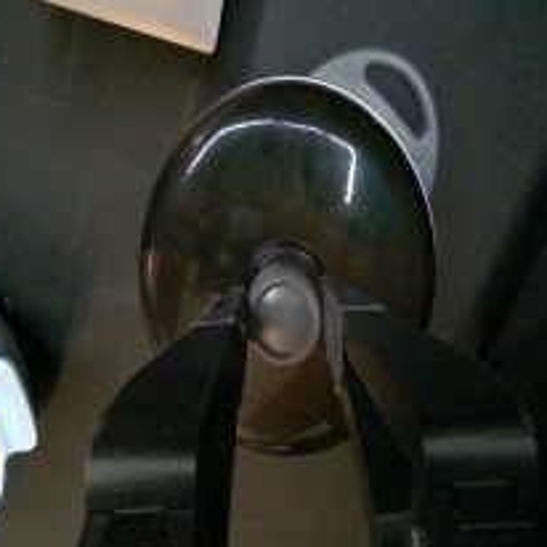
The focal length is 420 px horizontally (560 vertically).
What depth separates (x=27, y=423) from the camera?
0.22 meters

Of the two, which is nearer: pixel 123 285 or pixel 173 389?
pixel 173 389

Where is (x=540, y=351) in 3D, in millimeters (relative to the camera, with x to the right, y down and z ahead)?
(142, 31, 225)

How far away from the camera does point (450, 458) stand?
7.2 cm

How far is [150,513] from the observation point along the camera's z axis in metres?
0.07

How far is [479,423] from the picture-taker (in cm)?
7.4

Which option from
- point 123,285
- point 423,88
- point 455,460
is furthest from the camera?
point 123,285

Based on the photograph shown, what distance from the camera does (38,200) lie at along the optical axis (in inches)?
9.50

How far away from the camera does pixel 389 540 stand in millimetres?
104

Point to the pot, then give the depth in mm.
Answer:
[381,91], 207 mm

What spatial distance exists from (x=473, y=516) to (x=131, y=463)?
0.193 ft

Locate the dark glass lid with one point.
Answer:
(290,203)

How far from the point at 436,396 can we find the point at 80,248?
22.4cm

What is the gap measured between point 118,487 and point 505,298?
20.7 cm

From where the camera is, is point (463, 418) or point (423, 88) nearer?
point (463, 418)

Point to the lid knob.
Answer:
[285, 314]

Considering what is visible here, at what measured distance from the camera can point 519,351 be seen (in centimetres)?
22.6

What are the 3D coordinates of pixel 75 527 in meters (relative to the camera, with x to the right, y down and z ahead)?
(-0.146, 0.140, 0.305)

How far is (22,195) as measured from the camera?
0.792ft

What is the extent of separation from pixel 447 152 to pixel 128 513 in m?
0.20
